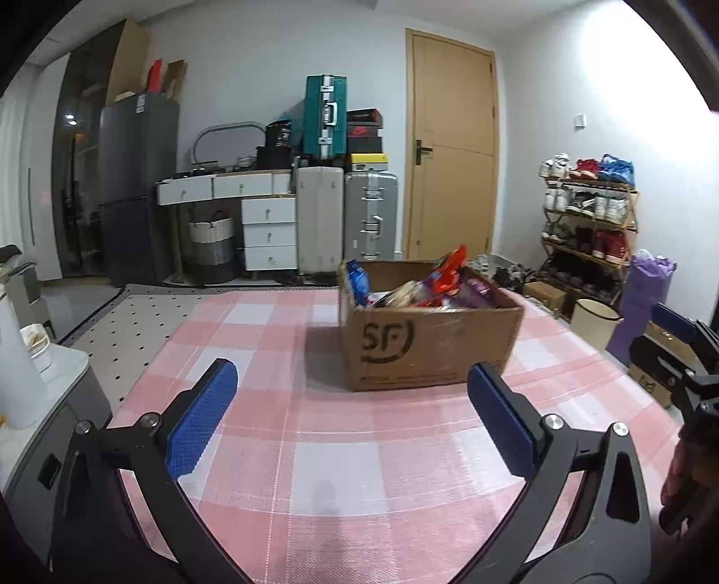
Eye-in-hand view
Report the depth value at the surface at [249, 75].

1919 millimetres or so.

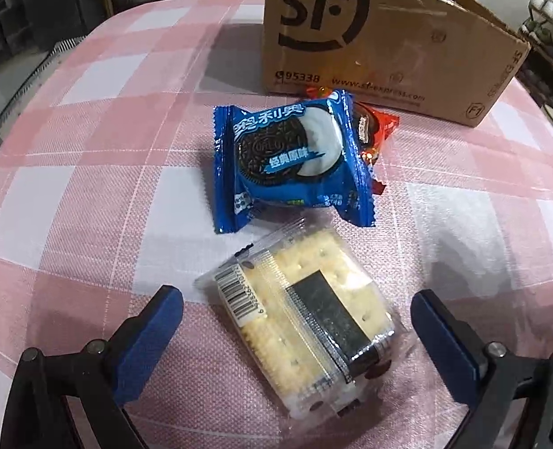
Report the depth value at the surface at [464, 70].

173 millimetres or so.

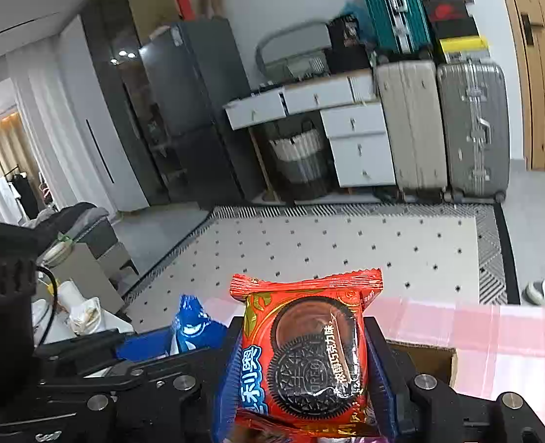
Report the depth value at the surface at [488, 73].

1219 millimetres or so.

